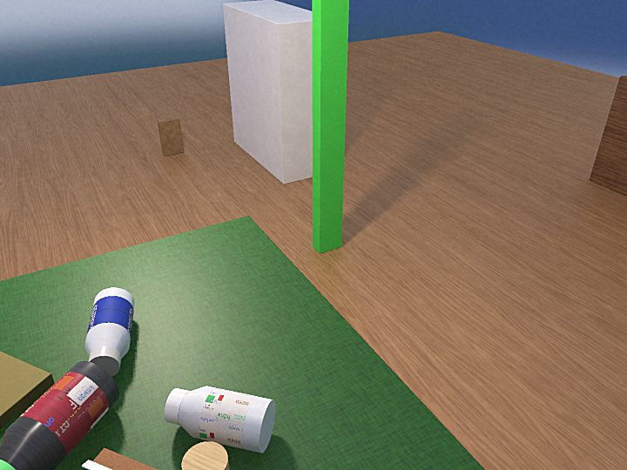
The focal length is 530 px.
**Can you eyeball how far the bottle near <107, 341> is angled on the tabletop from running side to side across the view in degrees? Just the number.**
78

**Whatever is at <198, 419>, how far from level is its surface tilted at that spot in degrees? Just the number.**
56

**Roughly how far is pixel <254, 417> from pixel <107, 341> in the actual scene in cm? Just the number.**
18.4

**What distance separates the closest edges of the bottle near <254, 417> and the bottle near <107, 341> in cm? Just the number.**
7.6

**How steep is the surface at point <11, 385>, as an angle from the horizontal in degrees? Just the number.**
0

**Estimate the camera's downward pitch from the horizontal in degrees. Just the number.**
32

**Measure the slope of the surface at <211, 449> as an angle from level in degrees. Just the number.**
0

